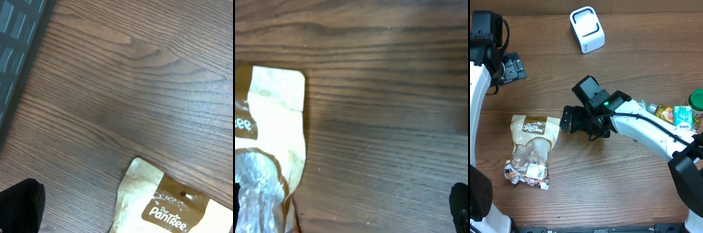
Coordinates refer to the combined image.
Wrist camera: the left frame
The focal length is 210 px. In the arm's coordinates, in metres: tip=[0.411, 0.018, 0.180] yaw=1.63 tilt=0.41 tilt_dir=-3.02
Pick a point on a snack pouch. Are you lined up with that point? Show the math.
Snack pouch: at (174, 208)
Where the gripper would land: (145, 136)
Offset right in the image ~ 0.040 m
Offset up in the image ~ -0.092 m
Image right, in the arm's axes = (cos(yaw), sin(yaw)) = (cos(1.63), sin(1.63)) = (-0.059, 0.998)
Image up, in the arm's axes = (-sin(yaw), cos(yaw)) = (-0.998, -0.059)
Move = offset right * image right + offset up * image up = 0.040 * (-0.059, 0.998) + (-0.092) * (-0.998, -0.059) = (0.089, 0.045) m
Target = tip + move = (0.411, 0.018) + (0.089, 0.045) = (0.500, 0.063) m
Length of the move = sqrt(0.089**2 + 0.045**2) = 0.100 m
Lined up (within 0.02 m)? 0.100 >= 0.02, so no
